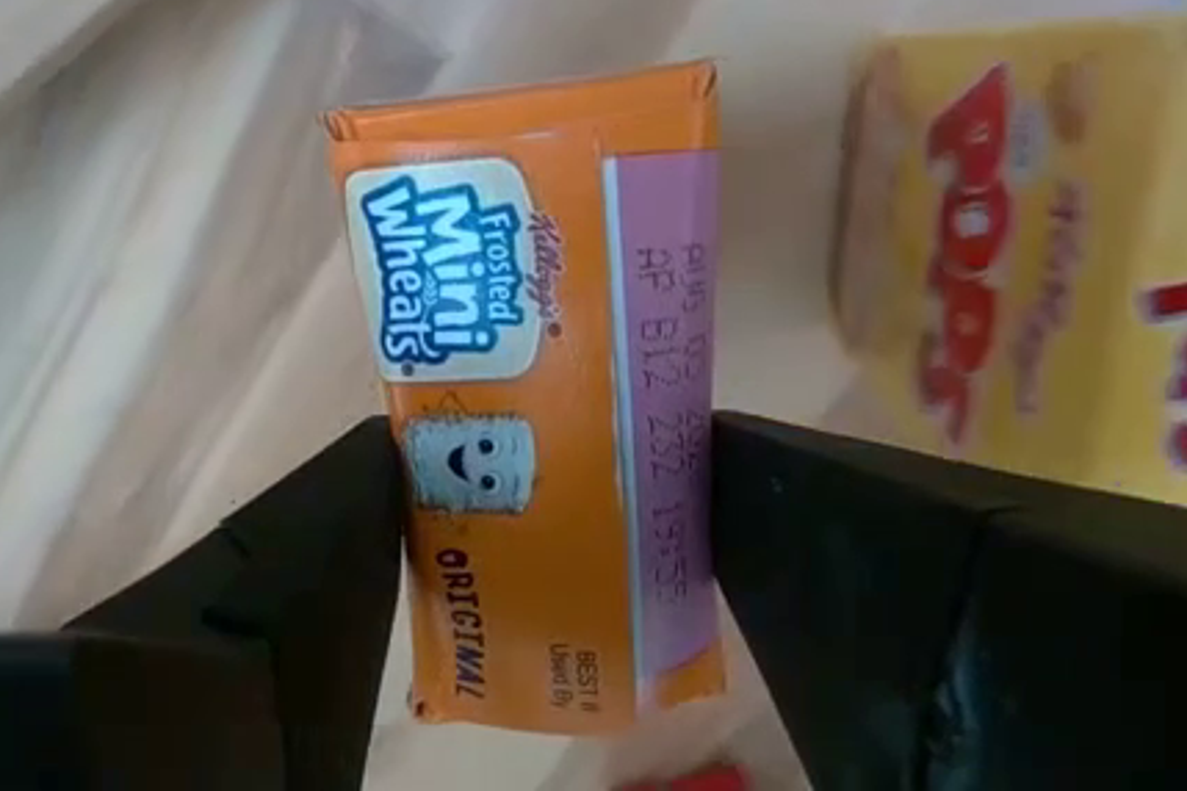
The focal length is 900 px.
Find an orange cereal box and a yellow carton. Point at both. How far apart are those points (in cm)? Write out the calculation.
Orange cereal box: pixel (527, 194), depth: about 9.2 cm
Yellow carton: pixel (1086, 269), depth: about 10.9 cm
Gap in the image plane: about 7.1 cm
Depth gap = 10.9 - 9.2 = 1.7 cm
Straight-line distance = sqrt(gap in the image plane^2 + depth gap^2) = sqrt(7.1^2 + 1.7^2) = 7.3 cm
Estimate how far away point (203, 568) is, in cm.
6.8
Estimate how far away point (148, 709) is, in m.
0.044
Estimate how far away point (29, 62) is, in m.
0.189
